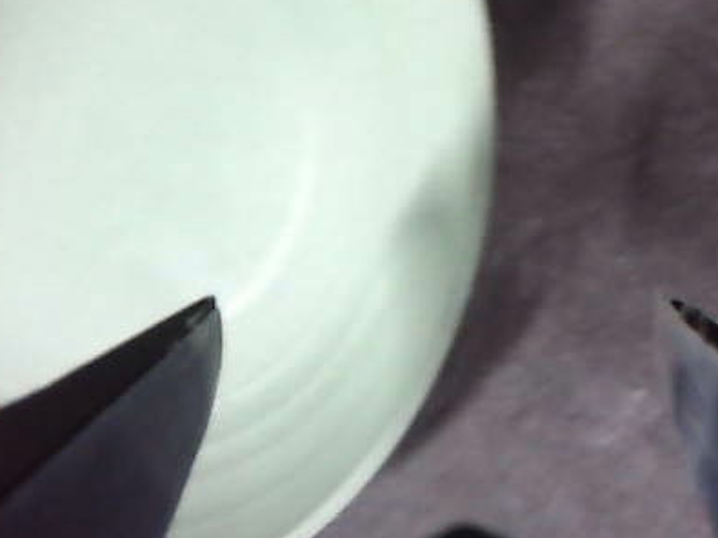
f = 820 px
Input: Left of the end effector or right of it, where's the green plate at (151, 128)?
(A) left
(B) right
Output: A
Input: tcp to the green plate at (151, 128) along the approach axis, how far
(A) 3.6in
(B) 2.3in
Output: B
